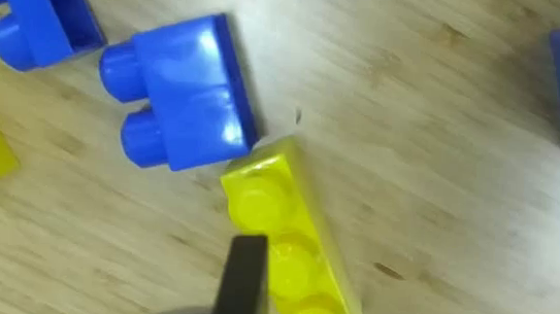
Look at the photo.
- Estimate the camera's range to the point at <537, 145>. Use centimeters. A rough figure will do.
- about 36 centimeters
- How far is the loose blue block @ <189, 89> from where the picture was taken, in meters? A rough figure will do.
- about 0.34 meters
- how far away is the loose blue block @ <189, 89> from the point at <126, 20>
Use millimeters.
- about 55 millimeters
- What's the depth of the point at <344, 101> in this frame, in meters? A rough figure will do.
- about 0.37 meters
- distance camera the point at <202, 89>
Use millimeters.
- about 340 millimeters
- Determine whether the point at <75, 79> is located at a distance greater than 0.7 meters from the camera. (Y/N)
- N
